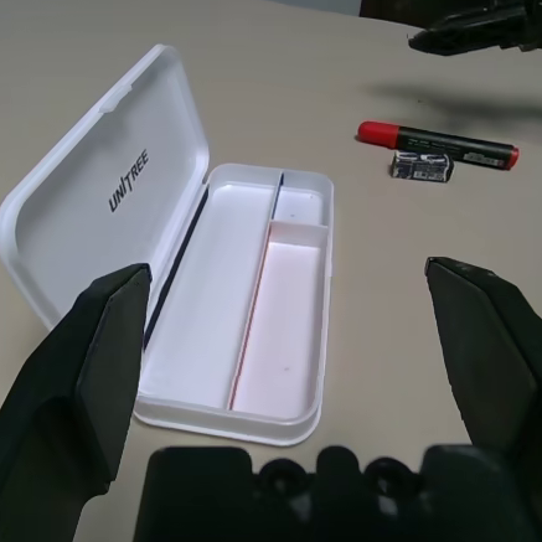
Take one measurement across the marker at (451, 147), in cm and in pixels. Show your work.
Physical size ≈ 12.4 cm
Endpoints: (359, 131), (518, 159)
Size in pixels = √((518 − 359)² + (159 − 131)²) = 161 px
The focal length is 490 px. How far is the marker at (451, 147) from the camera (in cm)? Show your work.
Depth = focal length × physical size / size in pixels = 490 × 12.4 / 161 = 37.7 cm
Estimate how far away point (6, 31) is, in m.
0.560
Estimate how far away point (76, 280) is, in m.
0.194
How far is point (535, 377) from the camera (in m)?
0.075
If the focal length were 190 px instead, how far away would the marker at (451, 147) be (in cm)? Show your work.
Depth = focal length × physical size / size in pixels = 190 × 12.4 / 161 = 14.6 cm
